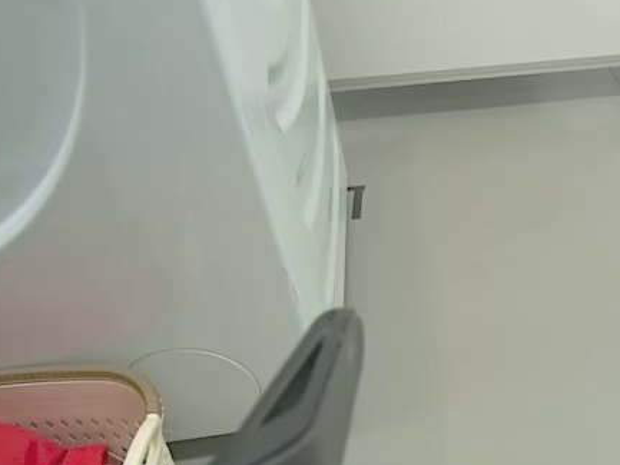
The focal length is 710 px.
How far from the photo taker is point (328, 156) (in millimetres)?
888

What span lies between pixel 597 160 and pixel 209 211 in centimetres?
67.2

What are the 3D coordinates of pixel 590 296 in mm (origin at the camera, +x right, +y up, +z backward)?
(314, -69, -750)

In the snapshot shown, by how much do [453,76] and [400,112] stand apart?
118 mm

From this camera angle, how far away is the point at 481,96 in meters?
1.218

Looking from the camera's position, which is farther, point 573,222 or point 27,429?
point 573,222

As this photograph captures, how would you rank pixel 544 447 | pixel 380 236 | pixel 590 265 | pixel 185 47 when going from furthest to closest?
pixel 380 236 > pixel 590 265 > pixel 544 447 > pixel 185 47

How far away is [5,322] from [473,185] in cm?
62.7

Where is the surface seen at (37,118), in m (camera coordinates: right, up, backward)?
(-0.171, 0.071, -0.509)

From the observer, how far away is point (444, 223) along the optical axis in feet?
3.039

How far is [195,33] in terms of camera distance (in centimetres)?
45.5

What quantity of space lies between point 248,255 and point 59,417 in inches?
8.32

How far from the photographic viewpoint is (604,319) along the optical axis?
717mm

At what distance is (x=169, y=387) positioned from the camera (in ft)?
2.037

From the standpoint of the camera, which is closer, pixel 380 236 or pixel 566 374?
pixel 566 374

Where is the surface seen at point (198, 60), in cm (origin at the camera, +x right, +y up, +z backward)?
(-6.5, 10.3, -46.4)

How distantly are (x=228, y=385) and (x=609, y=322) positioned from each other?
404 mm

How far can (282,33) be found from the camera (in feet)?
2.245

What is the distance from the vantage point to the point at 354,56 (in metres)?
1.157

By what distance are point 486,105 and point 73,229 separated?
2.711 ft

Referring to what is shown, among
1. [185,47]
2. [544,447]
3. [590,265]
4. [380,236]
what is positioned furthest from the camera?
[380,236]

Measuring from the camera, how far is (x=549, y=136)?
106.1 centimetres

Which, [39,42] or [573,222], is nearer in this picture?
[39,42]
